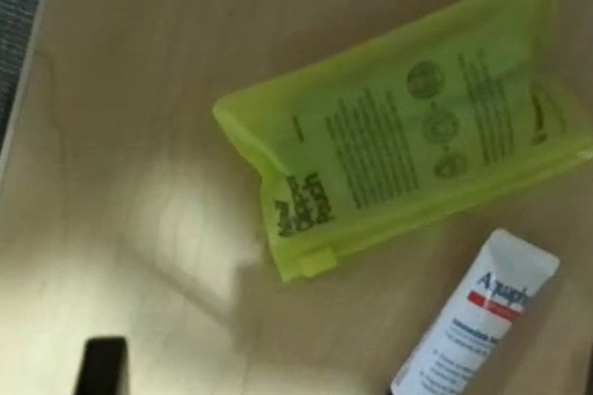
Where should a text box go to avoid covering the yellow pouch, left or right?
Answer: left
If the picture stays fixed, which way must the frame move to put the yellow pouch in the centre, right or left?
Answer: right
